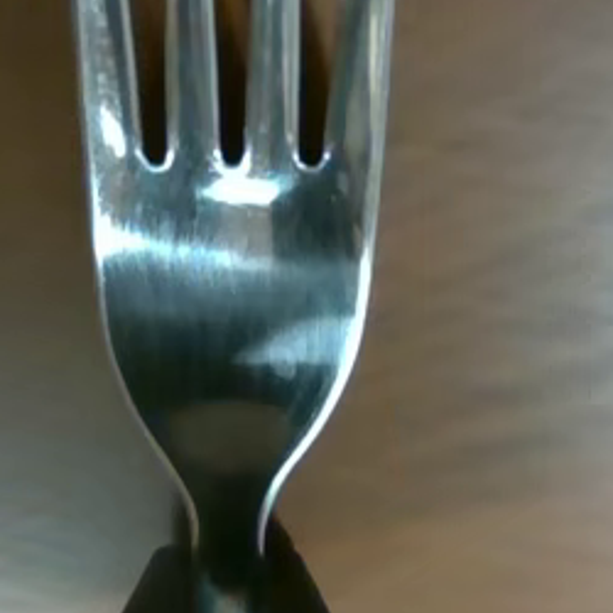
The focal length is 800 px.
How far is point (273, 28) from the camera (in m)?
0.064
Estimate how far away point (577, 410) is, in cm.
8.2
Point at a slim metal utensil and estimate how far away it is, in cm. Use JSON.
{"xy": [231, 239], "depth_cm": 7.2}
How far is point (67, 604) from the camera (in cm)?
10.3
